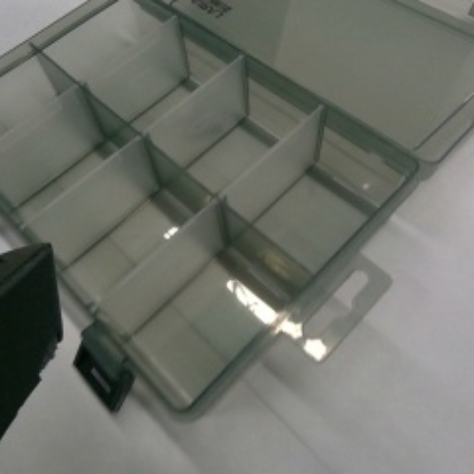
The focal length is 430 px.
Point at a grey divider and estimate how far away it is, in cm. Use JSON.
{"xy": [208, 113], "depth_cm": 21.1}
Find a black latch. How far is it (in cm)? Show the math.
Position in the image: (101, 358)
Endpoints: (82, 339), (127, 394)
Apparent span = √((127 - 82)² + (394 - 339)²) = 71 px
True span ≈ 2.6 cm
Distance from the camera = focal length · true span / apparent span = 430 · 2.6 / 71 = 15.7 cm
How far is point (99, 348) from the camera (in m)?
0.16
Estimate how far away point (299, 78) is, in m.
0.25
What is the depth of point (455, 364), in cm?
17.3
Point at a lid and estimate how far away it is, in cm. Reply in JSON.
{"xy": [415, 64], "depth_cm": 24.8}
